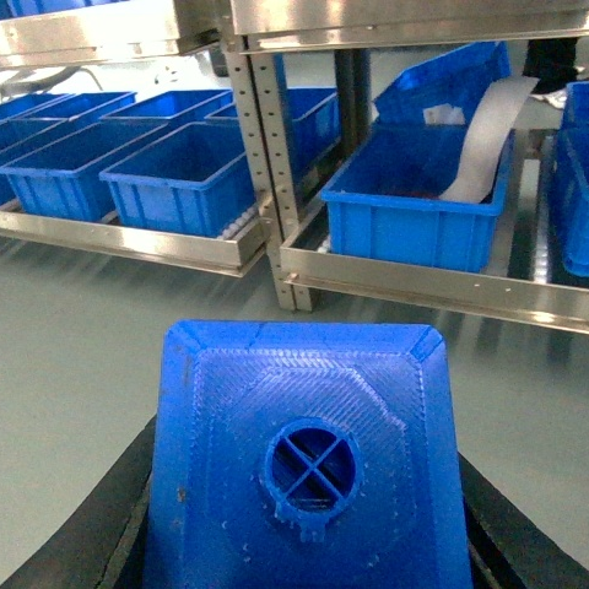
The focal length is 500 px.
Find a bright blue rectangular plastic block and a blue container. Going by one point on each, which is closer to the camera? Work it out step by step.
Bright blue rectangular plastic block: pixel (307, 459), depth ≈ 6.8 cm
Blue container: pixel (187, 184), depth ≈ 124.5 cm
Comparison: 6.8 < 124.5
Closer: bright blue rectangular plastic block
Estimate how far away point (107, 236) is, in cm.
148.3
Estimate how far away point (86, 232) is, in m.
1.526
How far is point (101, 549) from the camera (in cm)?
6.3
